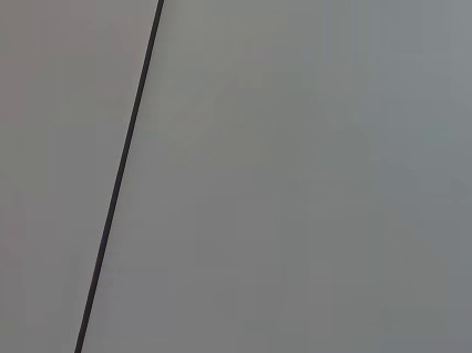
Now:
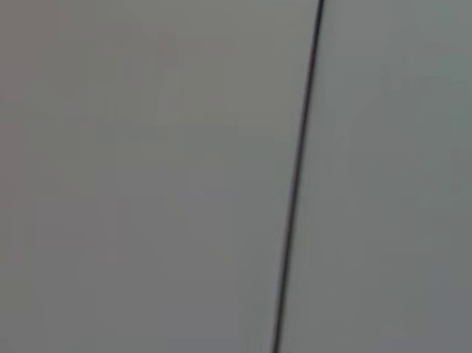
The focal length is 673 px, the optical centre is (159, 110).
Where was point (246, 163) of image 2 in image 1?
[76, 156]
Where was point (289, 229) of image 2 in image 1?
[112, 219]
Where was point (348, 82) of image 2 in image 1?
[176, 86]
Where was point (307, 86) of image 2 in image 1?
[139, 88]
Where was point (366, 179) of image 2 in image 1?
[185, 175]
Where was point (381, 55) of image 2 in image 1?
[207, 63]
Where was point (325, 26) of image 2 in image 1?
[159, 33]
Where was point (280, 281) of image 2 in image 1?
[99, 267]
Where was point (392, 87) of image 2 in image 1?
[215, 93]
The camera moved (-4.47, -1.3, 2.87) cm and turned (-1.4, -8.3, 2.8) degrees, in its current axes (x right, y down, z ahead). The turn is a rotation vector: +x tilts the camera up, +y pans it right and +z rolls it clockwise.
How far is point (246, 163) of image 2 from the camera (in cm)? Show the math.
In image 1: (76, 156)
Lens distortion: small
Corrected for the turn = (76, 156) rotated by (1.4, 8.3, -2.8) degrees = (176, 141)
Shift in x = 176 - 246 = -70 px
Pixels from centre = 176 - 159 = 17 px
Depth = (focal length * move right - pixels from centre * move ahead) / shift = (673 * (-4.47) - 17 * 2.87) / (-70) = (-3008.31 - 48.79) / (-70) = -3057.1 / (-70) = 43.7 cm
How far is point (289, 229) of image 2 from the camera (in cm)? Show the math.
In image 1: (112, 219)
Lens distortion: small
Corrected for the turn = (112, 219) rotated by (1.4, 8.3, -2.8) degrees = (215, 202)
Shift in x = 215 - 289 = -74 px
Pixels from centre = 215 - 159 = 56 px
Depth = (focal length * move right - pixels from centre * move ahead) / shift = (673 * (-4.47) - 56 * 2.87) / (-74) = (-3008.31 - 160.72) / (-74) = -3169.03 / (-74) = 42.8 cm
